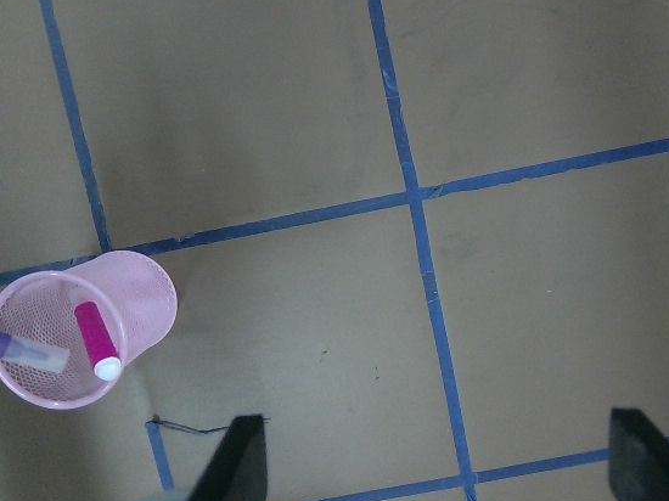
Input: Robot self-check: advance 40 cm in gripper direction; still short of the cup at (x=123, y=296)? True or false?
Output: false
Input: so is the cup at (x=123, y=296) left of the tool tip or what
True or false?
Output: true
